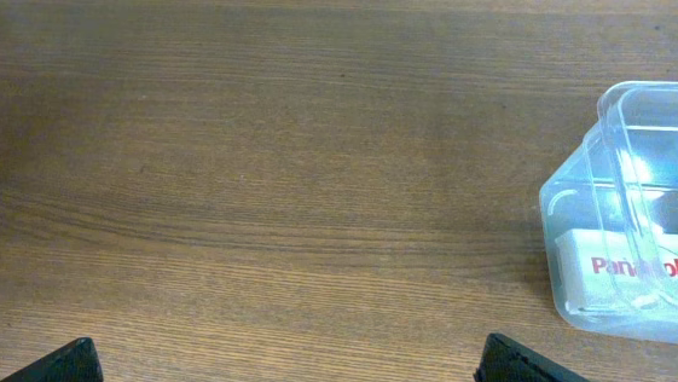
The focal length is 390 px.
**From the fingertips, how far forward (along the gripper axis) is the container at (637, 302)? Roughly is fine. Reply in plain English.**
Measured along the approach axis, the fingertips are short of the container at (637, 302) by 123 mm.

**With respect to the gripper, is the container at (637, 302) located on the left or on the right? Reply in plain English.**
With respect to the fingers, the container at (637, 302) is located on the right.

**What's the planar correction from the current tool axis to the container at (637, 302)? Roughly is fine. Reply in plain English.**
The sideways and vertical offset from the gripper's axis to the container at (637, 302) is 214 mm right and 80 mm down.

